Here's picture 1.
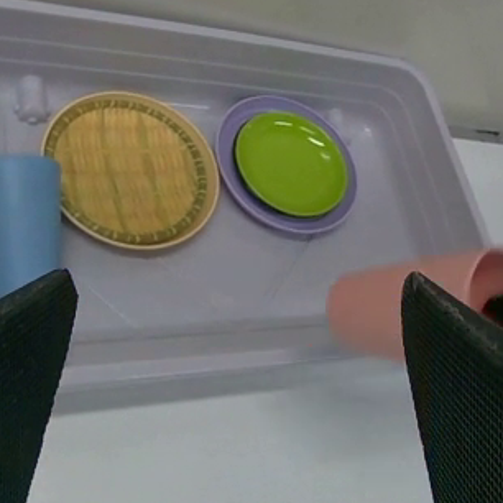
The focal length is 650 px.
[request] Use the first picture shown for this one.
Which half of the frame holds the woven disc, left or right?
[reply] left
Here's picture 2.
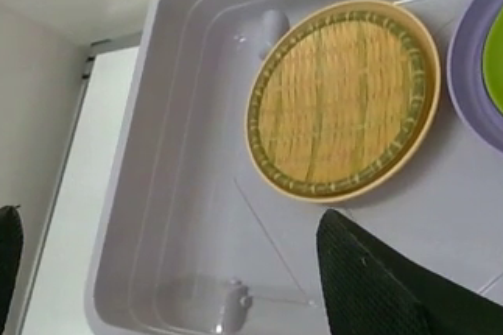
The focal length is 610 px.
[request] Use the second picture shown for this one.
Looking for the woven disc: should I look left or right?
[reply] right
